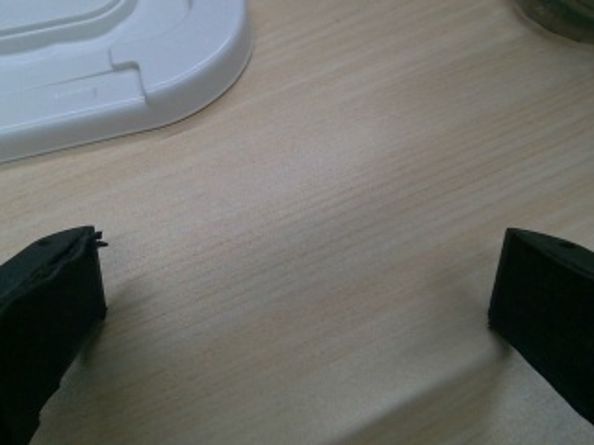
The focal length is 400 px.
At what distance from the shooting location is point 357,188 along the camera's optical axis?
0.382ft

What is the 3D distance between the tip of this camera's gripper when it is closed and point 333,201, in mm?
17

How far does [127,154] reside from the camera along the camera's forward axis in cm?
11.5

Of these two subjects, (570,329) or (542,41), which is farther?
(542,41)

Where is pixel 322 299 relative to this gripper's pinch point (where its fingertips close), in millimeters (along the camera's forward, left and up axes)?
(-12, -7, -12)

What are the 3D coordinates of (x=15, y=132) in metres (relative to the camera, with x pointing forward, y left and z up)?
(0.105, 0.079, 0.025)

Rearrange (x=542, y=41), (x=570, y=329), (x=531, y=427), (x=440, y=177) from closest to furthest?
1. (x=570, y=329)
2. (x=531, y=427)
3. (x=440, y=177)
4. (x=542, y=41)

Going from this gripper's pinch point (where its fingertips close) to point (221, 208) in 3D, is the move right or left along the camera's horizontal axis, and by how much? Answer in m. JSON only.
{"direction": "left", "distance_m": 0.020}

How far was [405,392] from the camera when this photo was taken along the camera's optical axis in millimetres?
94

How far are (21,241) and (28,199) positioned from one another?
0.043ft

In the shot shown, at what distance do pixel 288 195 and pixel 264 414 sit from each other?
0.06 meters

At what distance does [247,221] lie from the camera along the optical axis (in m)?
0.11

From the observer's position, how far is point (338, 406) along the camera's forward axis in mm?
92

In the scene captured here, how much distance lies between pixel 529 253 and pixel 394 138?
0.189 ft

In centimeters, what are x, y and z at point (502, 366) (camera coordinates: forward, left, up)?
(9.9, -4.8, -3.4)

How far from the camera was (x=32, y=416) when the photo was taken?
6.1 centimetres

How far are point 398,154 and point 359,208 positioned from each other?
0.073ft

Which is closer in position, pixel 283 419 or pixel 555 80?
pixel 283 419

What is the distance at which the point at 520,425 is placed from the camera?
0.09 metres

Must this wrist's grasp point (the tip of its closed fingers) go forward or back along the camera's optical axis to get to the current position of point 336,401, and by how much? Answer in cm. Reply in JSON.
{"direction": "back", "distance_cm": 2.2}

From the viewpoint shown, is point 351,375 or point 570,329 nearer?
point 570,329

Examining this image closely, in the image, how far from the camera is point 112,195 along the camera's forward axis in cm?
10.9

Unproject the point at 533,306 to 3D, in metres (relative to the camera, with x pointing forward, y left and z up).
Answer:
(0.079, -0.044, -0.016)

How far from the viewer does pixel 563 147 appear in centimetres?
12.8

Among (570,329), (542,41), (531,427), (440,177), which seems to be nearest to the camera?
(570,329)

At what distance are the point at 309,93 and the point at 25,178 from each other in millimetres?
90
